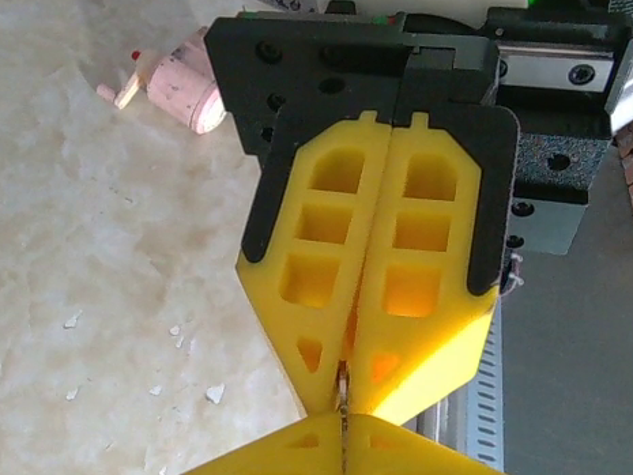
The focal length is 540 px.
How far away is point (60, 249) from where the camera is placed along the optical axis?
0.412 m

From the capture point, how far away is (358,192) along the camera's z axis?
0.109 m

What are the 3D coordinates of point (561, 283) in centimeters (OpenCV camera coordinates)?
(27.7, 5.2, 59.2)

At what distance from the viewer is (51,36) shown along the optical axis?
508mm

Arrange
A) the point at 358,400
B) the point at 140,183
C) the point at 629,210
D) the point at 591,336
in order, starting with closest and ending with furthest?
the point at 358,400
the point at 140,183
the point at 591,336
the point at 629,210

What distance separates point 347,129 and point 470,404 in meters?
0.418

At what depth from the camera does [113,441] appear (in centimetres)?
36.1

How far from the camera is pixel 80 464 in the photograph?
13.67 inches

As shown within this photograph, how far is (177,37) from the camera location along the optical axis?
0.565m

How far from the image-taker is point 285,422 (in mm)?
408

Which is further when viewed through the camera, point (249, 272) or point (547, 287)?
point (547, 287)

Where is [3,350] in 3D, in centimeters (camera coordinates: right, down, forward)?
(-21.0, 7.6, 36.5)

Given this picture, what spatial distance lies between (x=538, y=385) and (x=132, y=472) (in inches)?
14.63

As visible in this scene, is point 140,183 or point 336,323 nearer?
point 336,323

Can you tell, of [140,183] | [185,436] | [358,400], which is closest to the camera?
[358,400]

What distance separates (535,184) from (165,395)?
32.1 cm

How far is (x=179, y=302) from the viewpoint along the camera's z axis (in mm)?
424

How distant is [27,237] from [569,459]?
19.70 inches

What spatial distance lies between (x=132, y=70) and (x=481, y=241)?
19.53 inches

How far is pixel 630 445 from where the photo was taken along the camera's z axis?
1.678 feet

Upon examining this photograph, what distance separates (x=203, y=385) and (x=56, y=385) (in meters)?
0.099

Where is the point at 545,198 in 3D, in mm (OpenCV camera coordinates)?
(62, -11, 143)

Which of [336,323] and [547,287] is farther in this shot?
[547,287]
